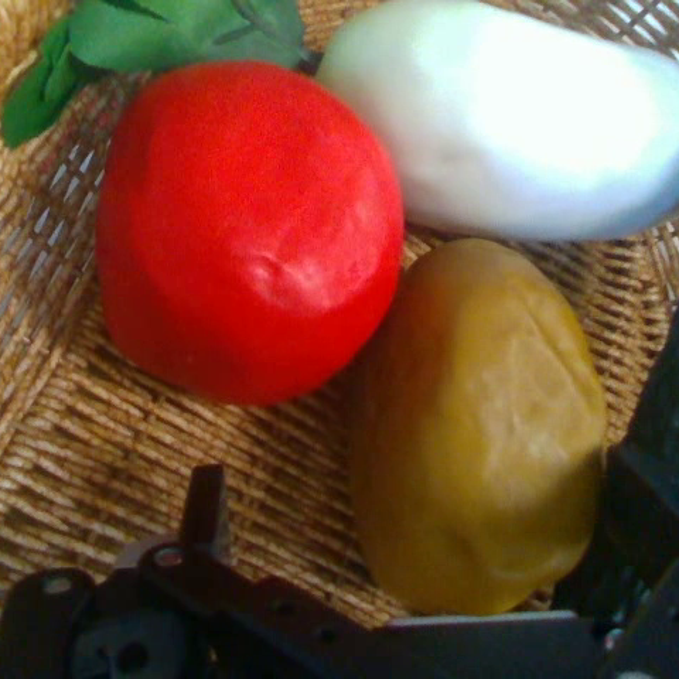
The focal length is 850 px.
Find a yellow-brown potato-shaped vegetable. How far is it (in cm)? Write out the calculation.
Location: (477, 432)
Endpoints: (354, 419), (603, 434)
Size in pixels = sqrt((603 - 354)**2 + (434 - 419)**2) = 249 px
True size ~ 5.5 cm
Depth = focal length * true size / size in pixels = 850 * 5.5 / 249 = 18.8 cm
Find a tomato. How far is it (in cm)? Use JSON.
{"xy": [251, 222], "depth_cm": 16.6}
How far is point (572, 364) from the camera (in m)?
0.192
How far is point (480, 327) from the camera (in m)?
0.188
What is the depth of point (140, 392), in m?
0.221
